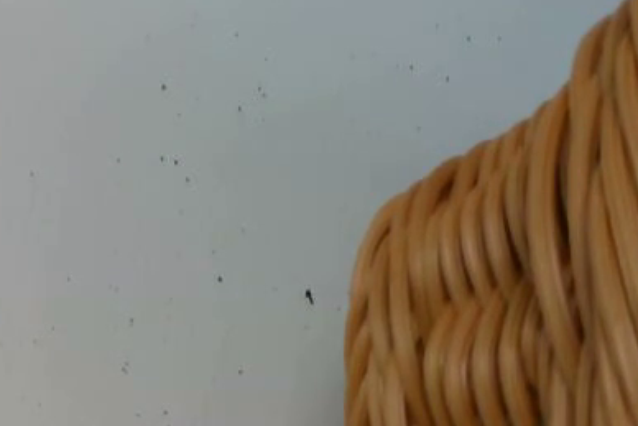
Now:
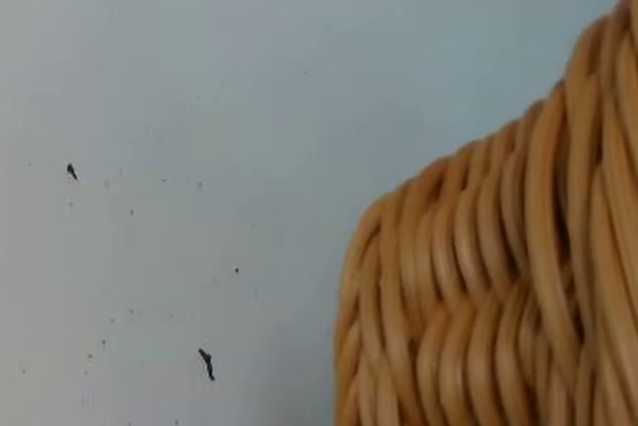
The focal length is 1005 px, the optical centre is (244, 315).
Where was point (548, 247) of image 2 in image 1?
moved
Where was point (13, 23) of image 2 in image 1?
[271, 163]
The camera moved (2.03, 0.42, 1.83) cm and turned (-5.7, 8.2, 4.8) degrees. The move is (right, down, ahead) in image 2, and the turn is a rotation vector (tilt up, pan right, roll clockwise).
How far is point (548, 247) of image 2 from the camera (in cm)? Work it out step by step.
Same point in image 1: it moved, so can't triangulate
Depth: about 12.9 cm
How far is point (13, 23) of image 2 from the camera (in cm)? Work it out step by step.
Same point in image 1: (271, 163)
Lens distortion: small
Corrected for the turn = (271, 163) rotated by (5.7, -8.2, -4.8) degrees = (108, 62)
Parallax in x = 108 - 13 = 95 px
Pixels from centre = 108 - 244 = -136 px
Depth = (focal length * move right - pixels from centre * move ahead) / parallax = (1005 * 2.03 - (-136) * 1.83) / 95 = (2040.15 - (-248.88)) / 95 = 2289.03 / 95 = 24.1 cm
